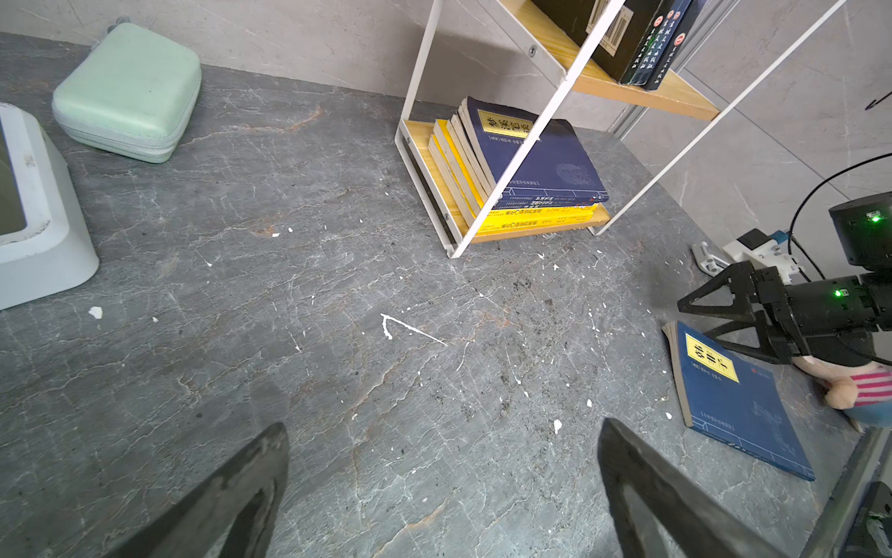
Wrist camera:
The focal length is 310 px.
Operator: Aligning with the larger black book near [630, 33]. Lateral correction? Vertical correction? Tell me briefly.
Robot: Shift it 5.6 inches to the right and 5.0 inches up.
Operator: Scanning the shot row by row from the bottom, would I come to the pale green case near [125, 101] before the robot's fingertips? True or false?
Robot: False.
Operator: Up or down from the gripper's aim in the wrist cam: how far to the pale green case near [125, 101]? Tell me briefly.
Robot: Go 3.3 inches up.
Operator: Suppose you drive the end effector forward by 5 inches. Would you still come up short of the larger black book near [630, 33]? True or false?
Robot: true
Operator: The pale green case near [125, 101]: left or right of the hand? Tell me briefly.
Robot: The answer is left.
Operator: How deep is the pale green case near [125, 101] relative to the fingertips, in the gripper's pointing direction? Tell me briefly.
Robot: Around 9.6 inches to go.
